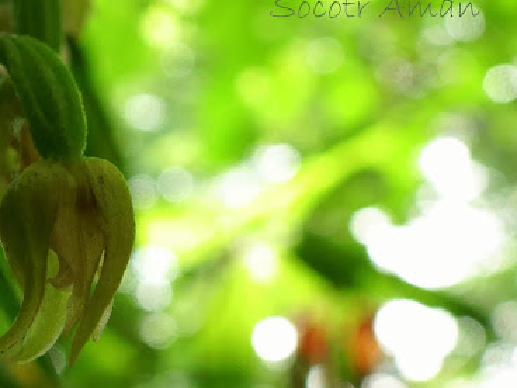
(1) What's the camera depth reading for the petal at pixel 114,245? No need to be exact. Tell me briefly.
Solution: Along the camera's viewing axis, the petal at pixel 114,245 is 8 cm out.
(2) the depth at the spot at 70,255? No need to be exact. Tell me briefly.
Solution: The spot at 70,255 lies at roughly 8 cm from the camera.
(3) The spot at 51,89 — depth? No need to be exact. Tell me briefly.
Solution: The z-distance from the camera to the spot at 51,89 is 8 cm.
(4) What is the depth value of the spot at 113,270? No need to be exact. Tell me briefly.
Solution: The spot at 113,270 lies at roughly 8 cm from the camera.
(5) Is the spot at 100,177 in excess of 3 cm from the lens?
Solution: Yes
